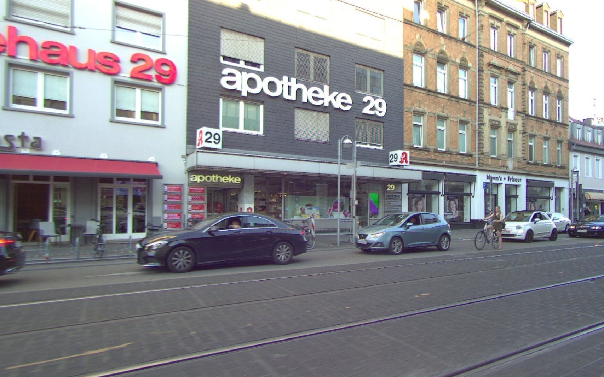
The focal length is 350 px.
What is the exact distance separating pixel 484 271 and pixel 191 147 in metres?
12.4

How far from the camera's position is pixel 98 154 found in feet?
45.1

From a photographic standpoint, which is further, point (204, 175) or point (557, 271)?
point (204, 175)

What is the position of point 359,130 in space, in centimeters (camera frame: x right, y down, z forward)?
(334, -324, 2045)

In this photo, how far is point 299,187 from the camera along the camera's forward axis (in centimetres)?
2537

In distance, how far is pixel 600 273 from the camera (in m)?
7.36

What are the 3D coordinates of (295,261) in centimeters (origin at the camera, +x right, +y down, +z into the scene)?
(-19, 197, 971)

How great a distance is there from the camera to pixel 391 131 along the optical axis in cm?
2154

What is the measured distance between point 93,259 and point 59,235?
426cm

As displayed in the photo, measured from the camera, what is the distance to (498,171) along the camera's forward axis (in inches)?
1059

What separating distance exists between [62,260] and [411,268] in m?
9.61

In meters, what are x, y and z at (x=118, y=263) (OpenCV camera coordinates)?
(-5.20, 2.04, 9.79)

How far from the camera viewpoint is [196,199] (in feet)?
51.2

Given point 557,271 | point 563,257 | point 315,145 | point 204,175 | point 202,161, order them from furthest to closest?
point 315,145, point 204,175, point 202,161, point 563,257, point 557,271

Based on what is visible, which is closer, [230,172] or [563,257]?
[563,257]

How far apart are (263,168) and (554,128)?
29.6 m

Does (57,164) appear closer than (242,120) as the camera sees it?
Yes

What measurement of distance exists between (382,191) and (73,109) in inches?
629

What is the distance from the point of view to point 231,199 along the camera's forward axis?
61.0 ft

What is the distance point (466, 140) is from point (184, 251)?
23135 millimetres

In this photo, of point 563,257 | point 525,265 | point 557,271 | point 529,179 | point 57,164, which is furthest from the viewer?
point 529,179

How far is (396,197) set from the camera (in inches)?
851

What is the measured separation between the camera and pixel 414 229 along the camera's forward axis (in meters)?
12.2
